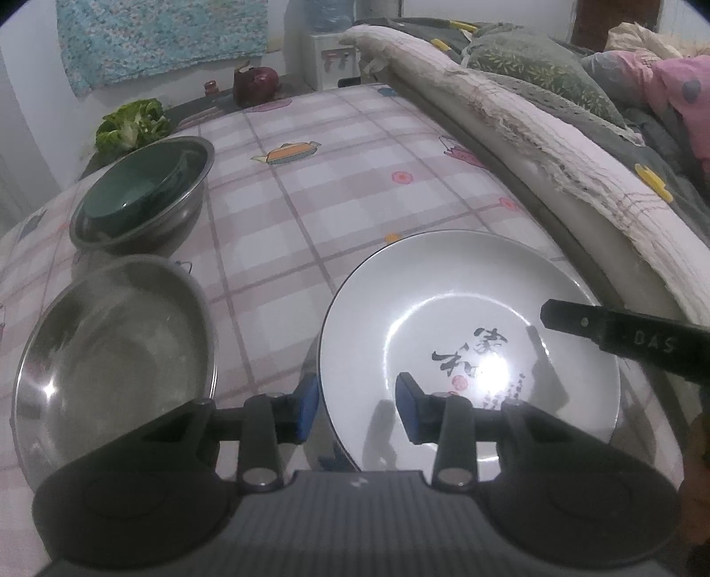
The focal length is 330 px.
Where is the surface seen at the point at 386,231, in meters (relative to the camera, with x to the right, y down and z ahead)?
(0.024, -0.059, 0.268)

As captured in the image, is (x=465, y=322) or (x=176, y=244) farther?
(x=176, y=244)

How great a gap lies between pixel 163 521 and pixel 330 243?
236mm

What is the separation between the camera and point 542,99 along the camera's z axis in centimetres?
37.6

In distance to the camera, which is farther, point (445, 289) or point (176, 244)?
point (176, 244)

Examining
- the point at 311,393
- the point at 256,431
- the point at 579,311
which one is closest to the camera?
the point at 256,431

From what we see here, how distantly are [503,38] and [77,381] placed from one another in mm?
774

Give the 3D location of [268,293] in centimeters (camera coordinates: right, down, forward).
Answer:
(-6.4, -0.6, 23.5)

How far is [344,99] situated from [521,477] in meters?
0.529

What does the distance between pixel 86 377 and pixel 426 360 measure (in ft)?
0.818

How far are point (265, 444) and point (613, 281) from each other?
0.309 meters

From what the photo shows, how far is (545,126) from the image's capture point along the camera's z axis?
0.297m

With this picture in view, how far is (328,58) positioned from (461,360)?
6.280 feet

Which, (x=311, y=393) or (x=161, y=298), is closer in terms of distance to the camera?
(x=311, y=393)

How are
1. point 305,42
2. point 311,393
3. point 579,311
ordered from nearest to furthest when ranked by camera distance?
1. point 311,393
2. point 579,311
3. point 305,42

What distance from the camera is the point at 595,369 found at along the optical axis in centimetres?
16.4

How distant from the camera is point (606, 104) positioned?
349 millimetres

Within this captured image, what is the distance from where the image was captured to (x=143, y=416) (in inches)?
7.00

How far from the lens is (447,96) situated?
0.399m

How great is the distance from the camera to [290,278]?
0.795 ft

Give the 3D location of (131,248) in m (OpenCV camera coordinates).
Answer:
(-0.197, -0.047, 0.237)

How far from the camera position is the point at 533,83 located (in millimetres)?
366

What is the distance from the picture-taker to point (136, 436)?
67 mm
